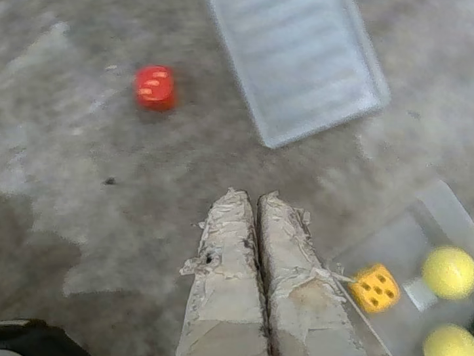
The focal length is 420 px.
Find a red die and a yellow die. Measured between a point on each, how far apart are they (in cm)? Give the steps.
Red die: at (154, 87), depth ≈ 55.5 cm
Yellow die: at (374, 288), depth ≈ 53.8 cm
Offset in the image plane ≈ 38.7 cm
Depth offset = 55.5 - 53.8 = 1.7 cm
Total distance = √(offset in the image plane² + depth offset²) = √(38.7² + 1.7²) = 38.7 cm
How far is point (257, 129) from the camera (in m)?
0.595
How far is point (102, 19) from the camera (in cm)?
61.4
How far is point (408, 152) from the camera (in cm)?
58.4
